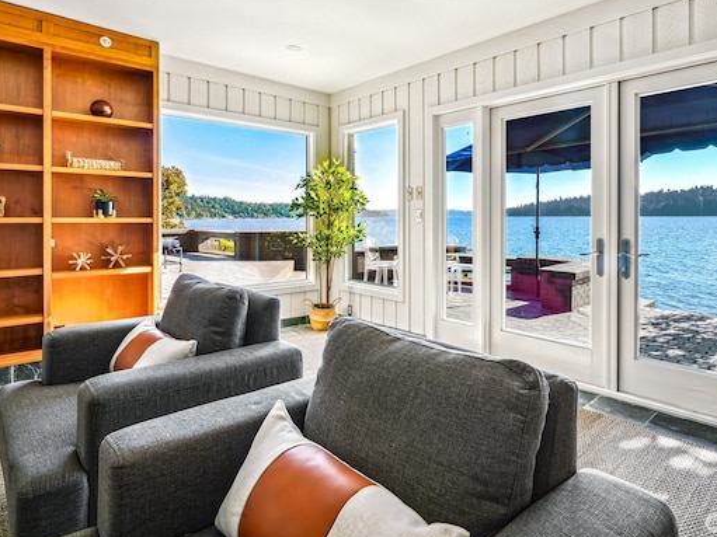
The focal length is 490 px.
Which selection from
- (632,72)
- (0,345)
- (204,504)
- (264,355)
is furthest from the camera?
(0,345)

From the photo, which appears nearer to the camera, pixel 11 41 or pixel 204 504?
pixel 204 504

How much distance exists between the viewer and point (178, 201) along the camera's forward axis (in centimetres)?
456

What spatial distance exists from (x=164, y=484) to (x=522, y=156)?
3.51 m

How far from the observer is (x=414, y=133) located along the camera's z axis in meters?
4.58

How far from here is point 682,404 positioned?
299cm

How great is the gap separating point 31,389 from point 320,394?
5.08ft

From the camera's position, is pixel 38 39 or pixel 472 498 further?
pixel 38 39

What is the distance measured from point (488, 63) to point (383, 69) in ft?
3.69

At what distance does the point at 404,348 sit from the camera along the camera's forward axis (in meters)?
1.23

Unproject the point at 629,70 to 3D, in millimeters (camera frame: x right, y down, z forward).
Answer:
(1712, -1251, 3091)

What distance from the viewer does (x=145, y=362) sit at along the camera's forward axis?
2044 millimetres

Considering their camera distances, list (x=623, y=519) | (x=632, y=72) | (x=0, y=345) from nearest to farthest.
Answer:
(x=623, y=519) < (x=632, y=72) < (x=0, y=345)

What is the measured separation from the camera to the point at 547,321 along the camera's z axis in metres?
3.74

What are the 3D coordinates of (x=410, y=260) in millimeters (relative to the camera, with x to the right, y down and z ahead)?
(502, -81, 4717)

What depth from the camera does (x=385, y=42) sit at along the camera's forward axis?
13.1 ft

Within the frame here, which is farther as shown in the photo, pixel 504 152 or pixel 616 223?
pixel 504 152

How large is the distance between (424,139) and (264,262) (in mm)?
2140

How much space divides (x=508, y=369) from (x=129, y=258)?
3941 millimetres

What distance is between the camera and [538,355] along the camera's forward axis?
3766 mm

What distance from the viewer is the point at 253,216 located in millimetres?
5145

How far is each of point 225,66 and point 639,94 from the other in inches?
137

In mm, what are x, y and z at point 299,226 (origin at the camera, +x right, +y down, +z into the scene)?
(-674, -481, 5569)
